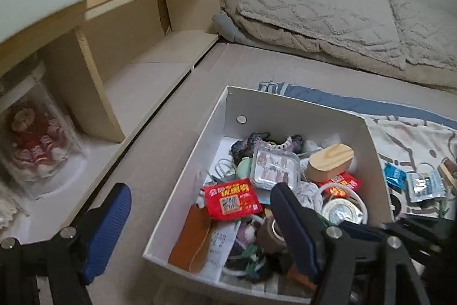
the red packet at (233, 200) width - 6.3 cm.
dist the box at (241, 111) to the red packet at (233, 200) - 18.5 cm.
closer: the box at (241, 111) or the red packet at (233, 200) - The red packet.
